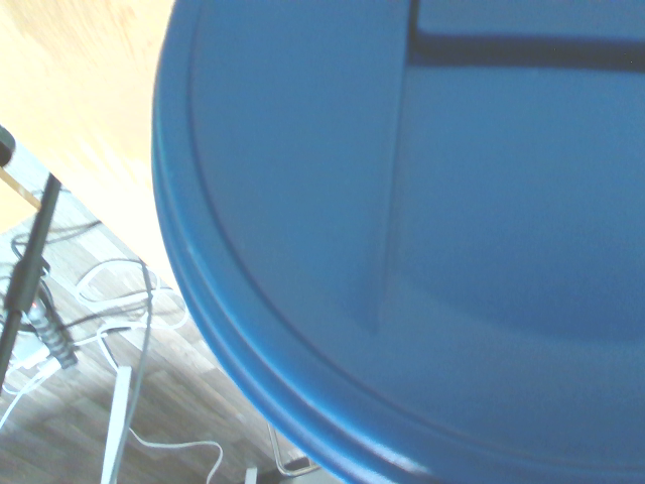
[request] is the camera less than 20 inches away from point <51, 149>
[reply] yes
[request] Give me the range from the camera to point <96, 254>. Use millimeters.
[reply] 1579 millimeters
